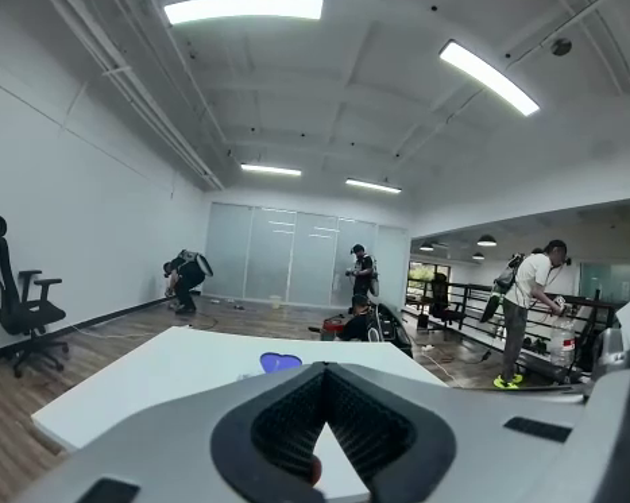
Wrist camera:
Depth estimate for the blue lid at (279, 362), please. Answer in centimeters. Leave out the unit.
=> 46.0
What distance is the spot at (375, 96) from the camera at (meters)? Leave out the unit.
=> 2.711
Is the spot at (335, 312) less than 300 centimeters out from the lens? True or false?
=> false
